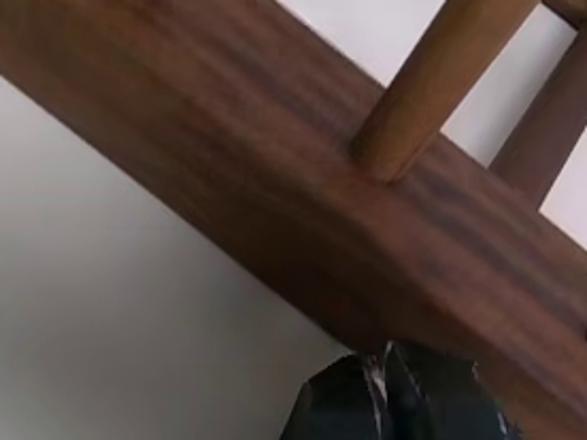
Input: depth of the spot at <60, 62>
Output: 0.110 meters.
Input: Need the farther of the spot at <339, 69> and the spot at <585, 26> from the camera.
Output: The spot at <585, 26>.
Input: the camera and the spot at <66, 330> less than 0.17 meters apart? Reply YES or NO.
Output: YES.
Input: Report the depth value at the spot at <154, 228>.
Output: 0.117 meters.
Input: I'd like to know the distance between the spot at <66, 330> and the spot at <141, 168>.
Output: 0.024 meters.
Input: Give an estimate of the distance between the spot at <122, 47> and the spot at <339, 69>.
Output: 0.027 meters.
